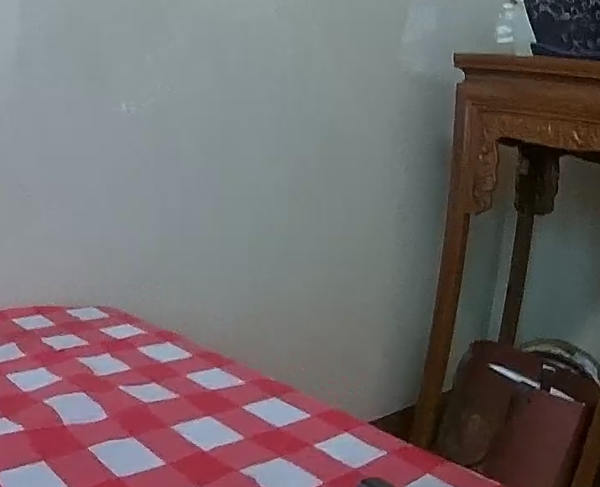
(1) the depth at the point at (163, 10) (centimetres)?
Solution: around 60.7 centimeters
(2) Out of the point at (539, 350) and the point at (31, 427), which is closer in?
Solution: the point at (31, 427)
(3) Which is closer to where the photo was taken from, the point at (524, 235) or the point at (500, 441)?
Solution: the point at (500, 441)
(4) Answer this for the image: the point at (7, 324) closer to the camera than the point at (301, 109)? Write 1 for yes and 0 for no.
Solution: 1
(5) Estimate the distance that separates the point at (539, 350) and the point at (163, 10). [centimetres]
Solution: around 76.4 centimeters
